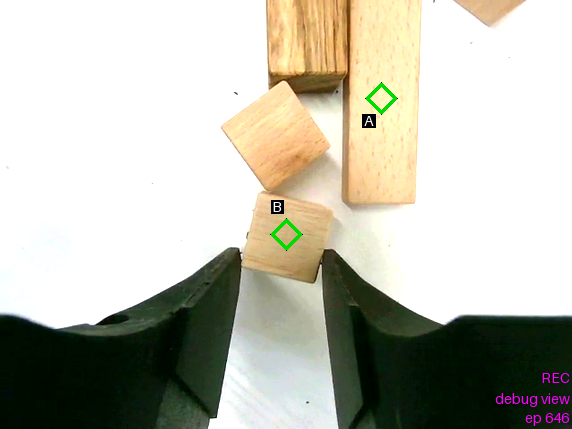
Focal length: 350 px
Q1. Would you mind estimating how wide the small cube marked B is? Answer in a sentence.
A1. To grasp the small cube marked B, the gripper must open about 3.0 centimetres.

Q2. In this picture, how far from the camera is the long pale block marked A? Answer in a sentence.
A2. From where the picture was taken, the long pale block marked A is about 14.6 centimetres away.

